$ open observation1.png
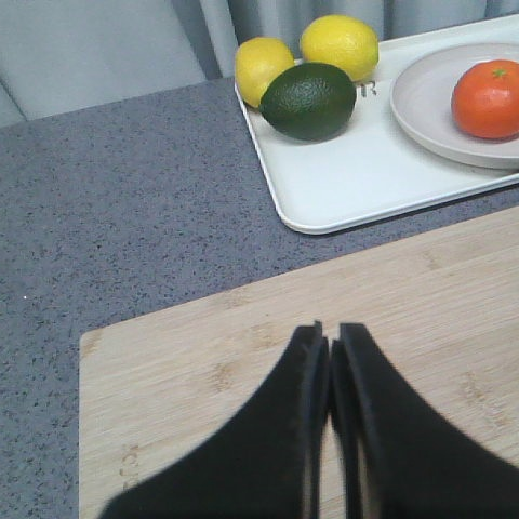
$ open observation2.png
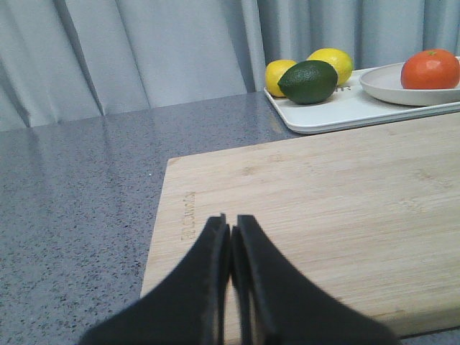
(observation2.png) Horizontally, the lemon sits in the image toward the right.
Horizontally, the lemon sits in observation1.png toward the right.
